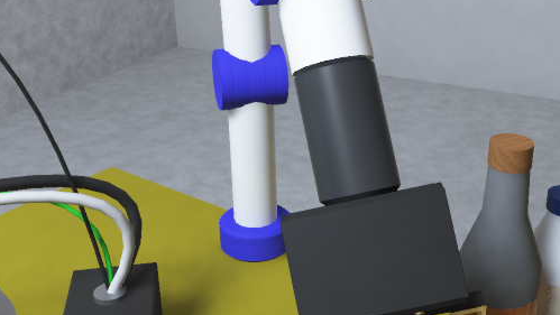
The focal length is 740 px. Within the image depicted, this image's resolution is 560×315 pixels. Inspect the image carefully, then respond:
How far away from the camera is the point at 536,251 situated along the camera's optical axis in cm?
51.4

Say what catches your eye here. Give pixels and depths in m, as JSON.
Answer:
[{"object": "bottle", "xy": [501, 277], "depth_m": 0.504}]

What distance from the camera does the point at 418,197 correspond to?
0.38 m

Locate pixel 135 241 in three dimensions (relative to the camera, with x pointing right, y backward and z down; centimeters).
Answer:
(-12.2, -63.7, 7.1)

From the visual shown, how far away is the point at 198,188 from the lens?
2.60 metres

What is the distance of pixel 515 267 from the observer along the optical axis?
50.2 centimetres

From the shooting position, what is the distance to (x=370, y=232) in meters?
0.38

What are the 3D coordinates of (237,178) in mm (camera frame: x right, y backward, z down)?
(-44, -776, 22)

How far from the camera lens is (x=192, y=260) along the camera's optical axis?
802 millimetres

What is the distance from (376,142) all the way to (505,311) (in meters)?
0.20

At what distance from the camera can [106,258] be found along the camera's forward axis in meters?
0.63

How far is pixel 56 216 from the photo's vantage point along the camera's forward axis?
0.90 meters
